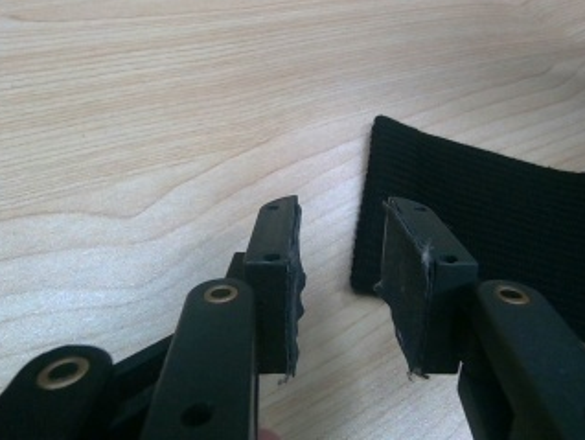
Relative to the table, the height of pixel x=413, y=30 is 0 cm.
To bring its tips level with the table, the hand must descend 2 cm.
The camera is 12 cm above the table.
